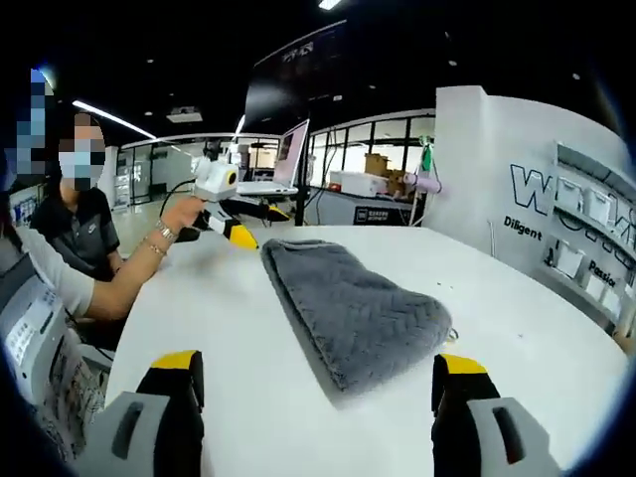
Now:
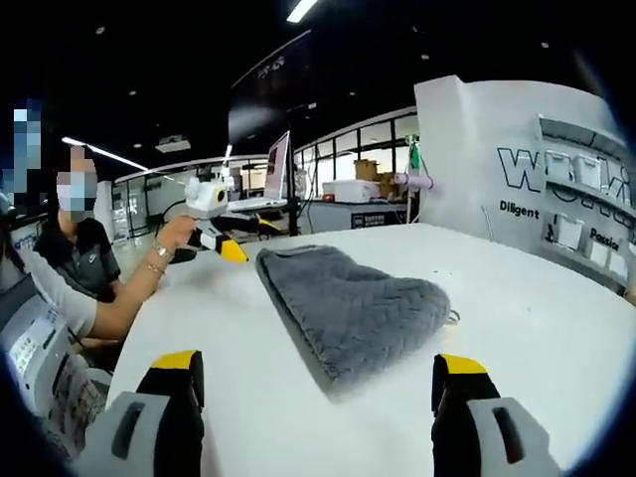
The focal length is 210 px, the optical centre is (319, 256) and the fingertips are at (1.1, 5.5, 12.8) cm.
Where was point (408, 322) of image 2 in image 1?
[413, 339]
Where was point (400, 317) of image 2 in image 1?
[407, 334]
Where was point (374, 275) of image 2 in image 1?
[381, 283]
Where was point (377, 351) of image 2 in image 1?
[383, 365]
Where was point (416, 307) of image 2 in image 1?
[422, 325]
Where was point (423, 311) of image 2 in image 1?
[428, 329]
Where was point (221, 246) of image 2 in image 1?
[230, 232]
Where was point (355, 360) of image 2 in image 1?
[363, 373]
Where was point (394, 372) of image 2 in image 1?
[398, 387]
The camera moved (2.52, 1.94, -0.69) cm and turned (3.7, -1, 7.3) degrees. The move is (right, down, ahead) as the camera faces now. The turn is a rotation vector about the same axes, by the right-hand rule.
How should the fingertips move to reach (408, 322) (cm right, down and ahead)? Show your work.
Same point in image 1: (413, 339)
Lens distortion: too large to triangulate
Estimated depth ≈ 19.6 cm
Right of the camera ≈ 9.2 cm
Down from the camera ≈ 6.9 cm
Offset = (right, down, depth) - fingertips = (9.2, 6.9, 19.6) - (1.1, 5.5, 12.8) = (8.1, 1.4, 6.8) cm
Would closing now pinch that exact spot? no
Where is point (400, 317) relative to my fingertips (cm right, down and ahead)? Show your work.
Same point in image 1: (407, 334)
Lens distortion: too large to triangulate
Estimated depth ≈ 20.5 cm
Right of the camera ≈ 8.7 cm
Down from the camera ≈ 6.6 cm
Offset = (right, down, depth) - fingertips = (8.7, 6.6, 20.5) - (1.1, 5.5, 12.8) = (7.6, 1.1, 7.7) cm
Would closing now pinch that exact spot? no
